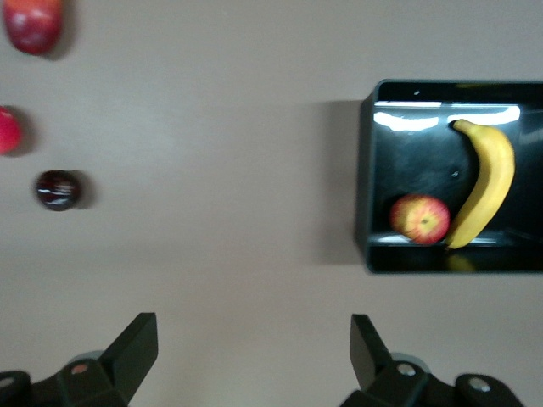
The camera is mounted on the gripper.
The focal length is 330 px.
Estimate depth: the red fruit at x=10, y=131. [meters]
0.458 m
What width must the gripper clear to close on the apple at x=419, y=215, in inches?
3.1 in
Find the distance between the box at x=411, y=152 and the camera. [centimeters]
49.4 cm
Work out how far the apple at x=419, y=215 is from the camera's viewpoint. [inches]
17.4 in
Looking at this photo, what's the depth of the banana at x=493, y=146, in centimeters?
45.7 cm
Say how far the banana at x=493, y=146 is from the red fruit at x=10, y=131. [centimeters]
67.8 cm
